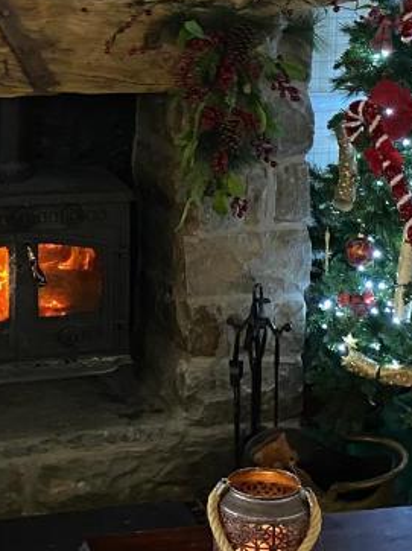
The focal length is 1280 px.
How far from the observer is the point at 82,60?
3127 millimetres

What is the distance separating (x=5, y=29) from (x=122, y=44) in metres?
0.30

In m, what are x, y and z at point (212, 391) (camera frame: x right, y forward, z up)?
(0.02, 3.51, -0.31)

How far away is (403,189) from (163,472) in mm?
999

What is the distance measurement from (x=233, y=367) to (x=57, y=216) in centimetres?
61

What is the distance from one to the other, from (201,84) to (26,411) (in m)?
1.07

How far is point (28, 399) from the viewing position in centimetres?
363

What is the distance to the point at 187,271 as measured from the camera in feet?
11.2

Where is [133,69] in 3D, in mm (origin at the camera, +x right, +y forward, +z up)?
(-183, 3190, 519)

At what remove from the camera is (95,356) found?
3513 millimetres

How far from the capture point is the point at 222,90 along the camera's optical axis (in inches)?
122

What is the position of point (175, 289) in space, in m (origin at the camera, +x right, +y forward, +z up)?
(-0.08, 3.49, -0.04)

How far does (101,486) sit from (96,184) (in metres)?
0.80

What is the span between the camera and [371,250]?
3562 mm

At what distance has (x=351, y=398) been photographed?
3.55m

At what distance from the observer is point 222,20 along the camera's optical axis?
123 inches

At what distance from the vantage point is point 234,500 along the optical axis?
219 centimetres

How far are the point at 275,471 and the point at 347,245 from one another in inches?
54.9
